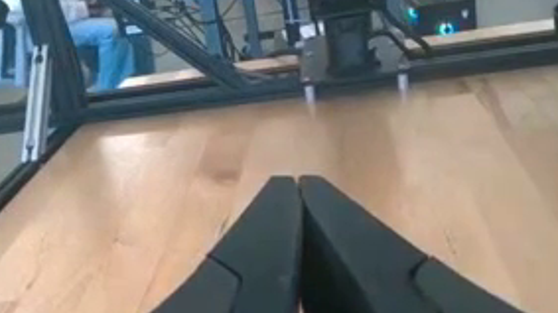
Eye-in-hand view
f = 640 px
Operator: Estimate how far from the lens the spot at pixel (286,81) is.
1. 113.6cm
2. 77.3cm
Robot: 2
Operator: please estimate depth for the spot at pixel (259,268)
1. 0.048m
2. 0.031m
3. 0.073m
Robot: 3
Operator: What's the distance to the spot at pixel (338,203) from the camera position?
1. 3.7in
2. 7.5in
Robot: 1
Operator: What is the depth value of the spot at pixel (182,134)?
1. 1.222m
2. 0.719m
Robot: 2
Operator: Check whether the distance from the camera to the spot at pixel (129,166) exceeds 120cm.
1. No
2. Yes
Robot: 1
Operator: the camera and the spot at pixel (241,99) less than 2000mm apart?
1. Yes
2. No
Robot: 1
